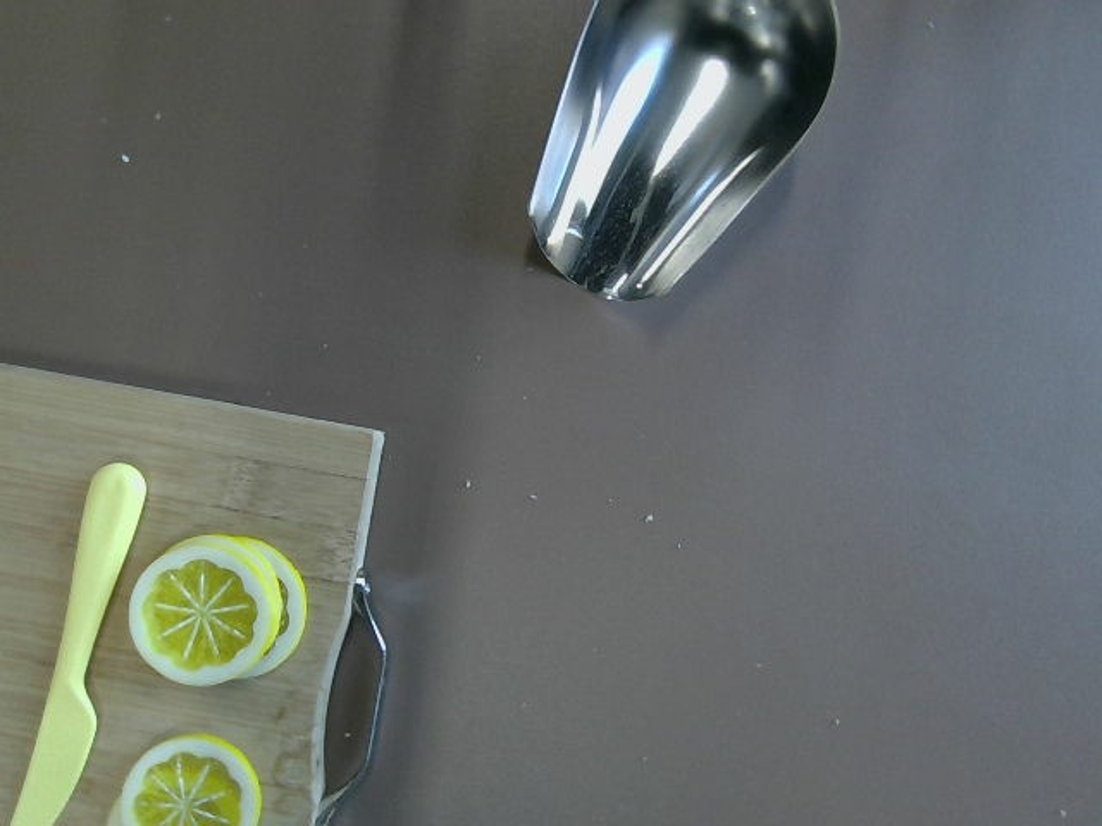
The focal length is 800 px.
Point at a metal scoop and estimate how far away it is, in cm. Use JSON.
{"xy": [691, 95], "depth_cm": 31.8}
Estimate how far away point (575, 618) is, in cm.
34.5
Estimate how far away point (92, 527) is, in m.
0.324
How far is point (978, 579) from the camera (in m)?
0.342
